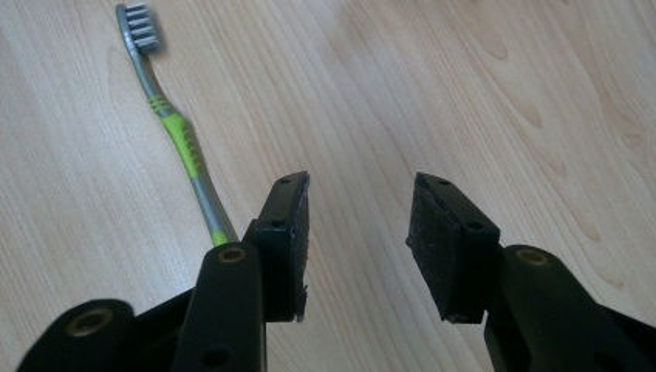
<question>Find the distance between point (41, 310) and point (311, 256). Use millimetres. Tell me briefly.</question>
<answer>I'd say 144mm.</answer>
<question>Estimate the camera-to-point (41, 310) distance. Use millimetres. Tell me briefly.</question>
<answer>I'd estimate 174mm.</answer>
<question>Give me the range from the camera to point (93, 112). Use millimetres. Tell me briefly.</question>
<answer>About 186mm.</answer>
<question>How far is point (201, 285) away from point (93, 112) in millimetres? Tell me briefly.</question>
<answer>My estimate is 174mm.</answer>
